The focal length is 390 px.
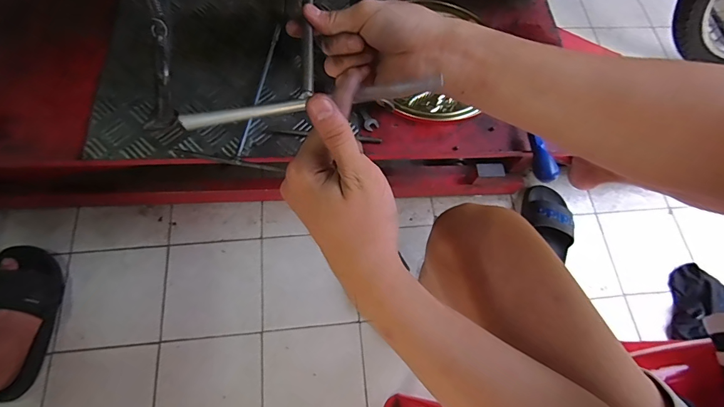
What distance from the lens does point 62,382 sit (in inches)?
29.12

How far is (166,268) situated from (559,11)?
129.5 cm

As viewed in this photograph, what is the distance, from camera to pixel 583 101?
0.28 meters

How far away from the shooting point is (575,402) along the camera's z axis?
245 mm

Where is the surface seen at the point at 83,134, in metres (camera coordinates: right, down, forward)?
(-0.420, -0.104, 0.590)

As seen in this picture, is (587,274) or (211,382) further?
(587,274)

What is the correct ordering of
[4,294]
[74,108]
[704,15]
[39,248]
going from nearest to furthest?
[74,108] < [4,294] < [39,248] < [704,15]

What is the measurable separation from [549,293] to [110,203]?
890 mm

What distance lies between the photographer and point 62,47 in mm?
626

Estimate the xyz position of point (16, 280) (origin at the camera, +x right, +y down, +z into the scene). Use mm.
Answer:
(-661, 148, 748)

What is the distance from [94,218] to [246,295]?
0.38m

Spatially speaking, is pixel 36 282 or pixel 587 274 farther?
pixel 587 274

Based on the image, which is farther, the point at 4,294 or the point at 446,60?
the point at 4,294

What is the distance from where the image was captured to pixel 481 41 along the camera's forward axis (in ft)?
0.98

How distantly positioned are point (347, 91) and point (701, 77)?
239 mm

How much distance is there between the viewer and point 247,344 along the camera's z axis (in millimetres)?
785

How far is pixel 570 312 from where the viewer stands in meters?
0.31

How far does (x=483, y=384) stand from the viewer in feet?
0.78

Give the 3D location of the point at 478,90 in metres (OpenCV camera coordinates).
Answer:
(0.090, -0.087, 0.302)

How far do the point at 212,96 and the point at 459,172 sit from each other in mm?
527

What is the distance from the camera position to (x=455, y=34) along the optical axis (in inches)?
11.76

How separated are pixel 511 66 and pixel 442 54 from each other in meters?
0.05

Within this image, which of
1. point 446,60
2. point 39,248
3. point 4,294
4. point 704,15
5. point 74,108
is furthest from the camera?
point 704,15
